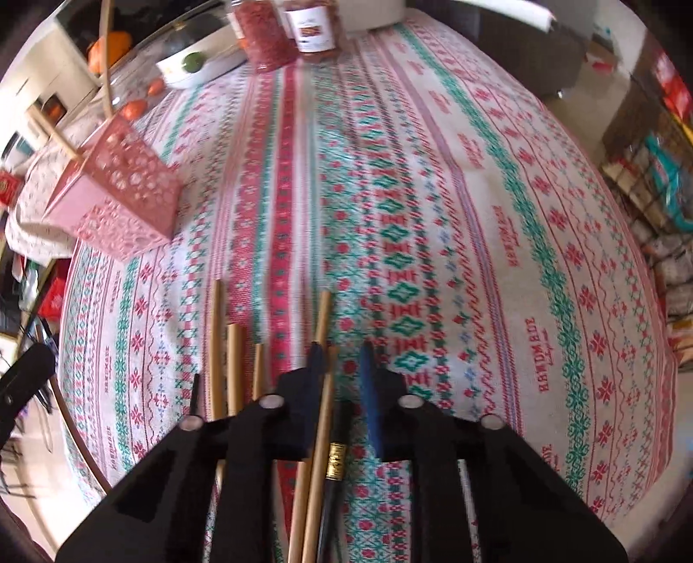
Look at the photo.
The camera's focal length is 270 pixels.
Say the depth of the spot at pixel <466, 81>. Looks like 19.4 cm.
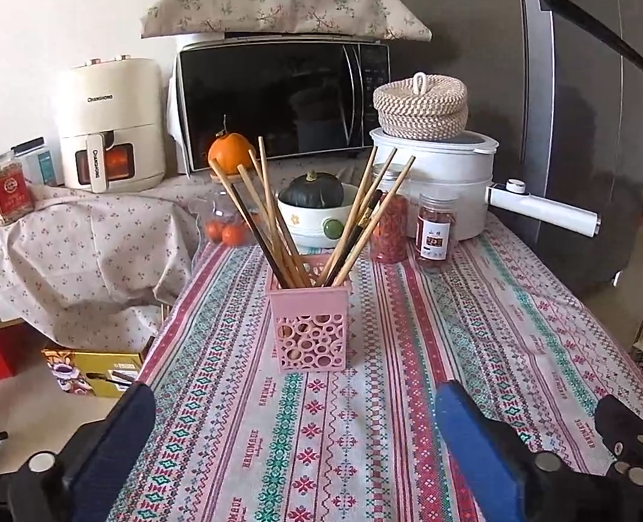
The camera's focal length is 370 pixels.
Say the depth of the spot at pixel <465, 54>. Looks like 75.4 cm.
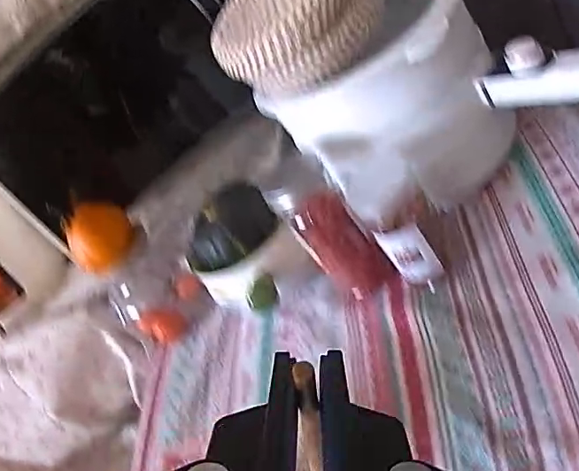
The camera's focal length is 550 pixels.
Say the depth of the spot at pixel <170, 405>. Looks like 60.5 cm.
